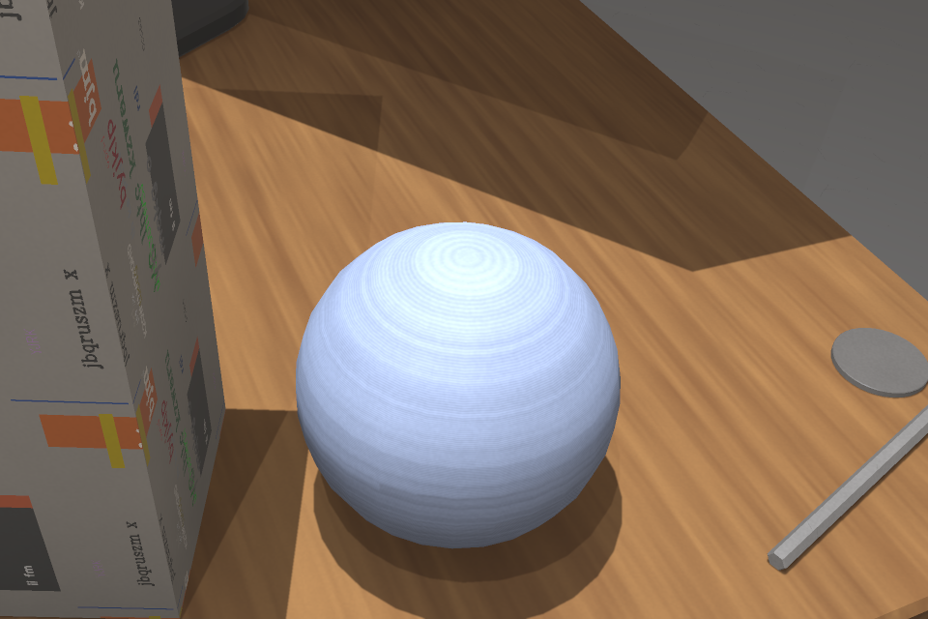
Guess how far the coin at pixel (880, 362) is from the lens. Report lengths in mm. Answer in JSON.
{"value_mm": 276}
Give the depth of the point at (235, 271) relative to the camera. Report lengths in mm. Answer in JSON.
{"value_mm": 293}
How far does the camera sit from the ball at pixel (457, 385) in mm? Answer in JSON.
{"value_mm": 184}
